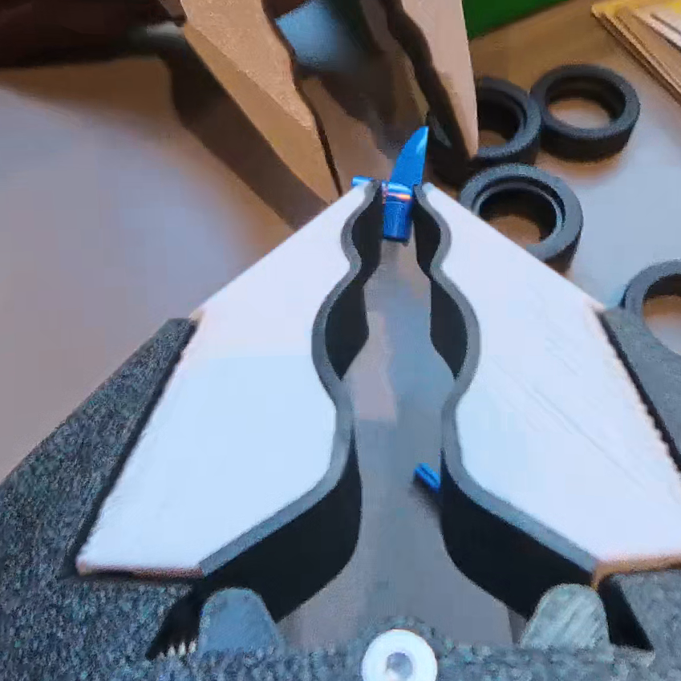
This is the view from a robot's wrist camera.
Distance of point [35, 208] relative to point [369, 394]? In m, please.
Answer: approximately 0.154 metres
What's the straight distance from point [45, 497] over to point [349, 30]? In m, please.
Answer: approximately 0.270 metres
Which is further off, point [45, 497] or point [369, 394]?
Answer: point [369, 394]
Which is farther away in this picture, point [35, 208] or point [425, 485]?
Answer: point [35, 208]
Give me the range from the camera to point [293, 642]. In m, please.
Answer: approximately 0.183 metres
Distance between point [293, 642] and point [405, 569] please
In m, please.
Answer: approximately 0.034 metres
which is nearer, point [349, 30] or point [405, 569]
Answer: point [405, 569]
